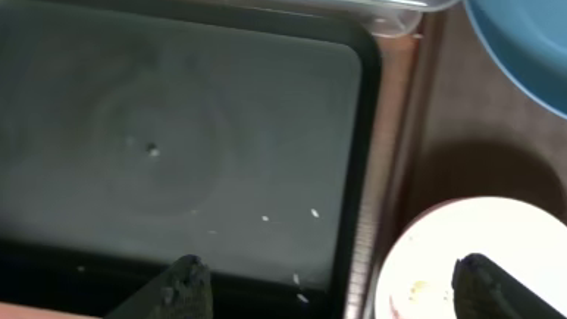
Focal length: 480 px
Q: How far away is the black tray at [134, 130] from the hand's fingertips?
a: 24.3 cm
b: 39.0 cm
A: a
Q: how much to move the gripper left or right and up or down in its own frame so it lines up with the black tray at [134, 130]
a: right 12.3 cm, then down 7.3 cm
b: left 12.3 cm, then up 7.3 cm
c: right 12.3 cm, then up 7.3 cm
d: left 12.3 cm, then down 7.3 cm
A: d
